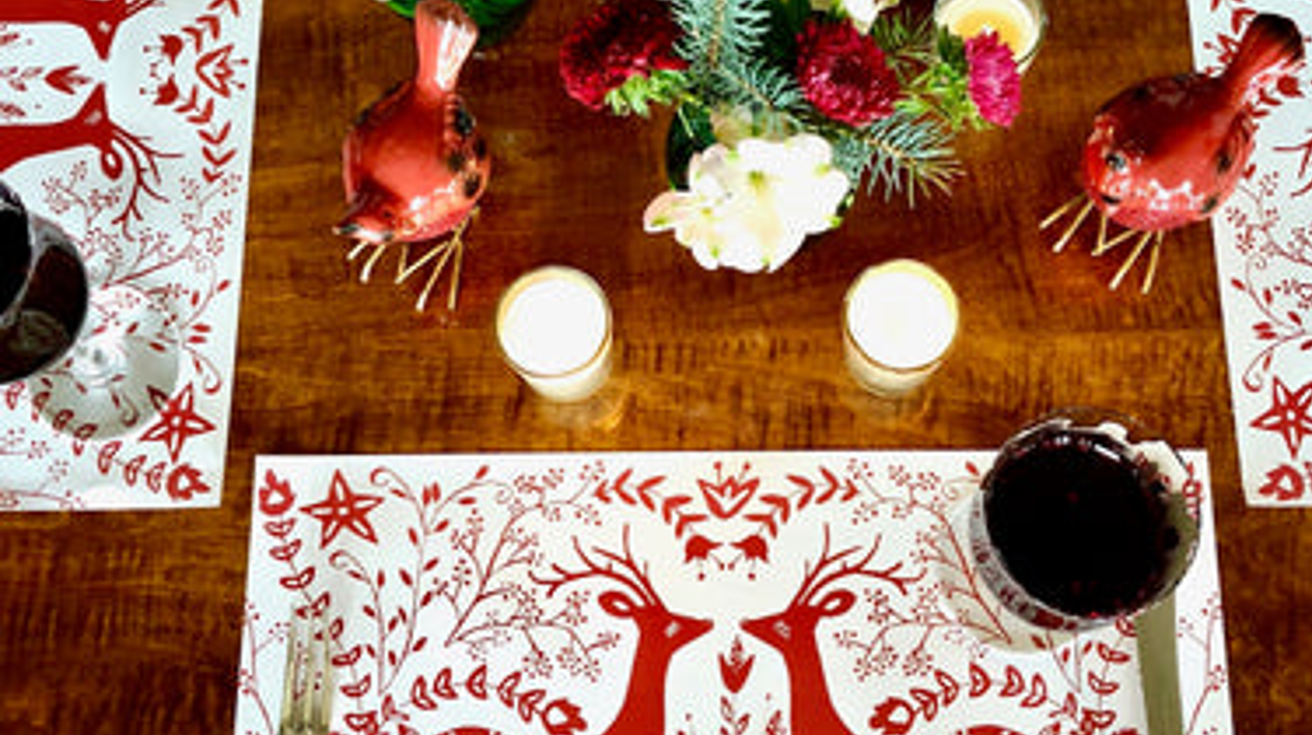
width check, the red ceramic bird ornament at (418, 155) vs 4.3cm: is it wider
Answer yes or no.
yes
Give me the longest visible dimension of the red ceramic bird ornament at (418, 155). Answer in a sentence.
From one end to the other, the red ceramic bird ornament at (418, 155) is roughly 13.9cm.
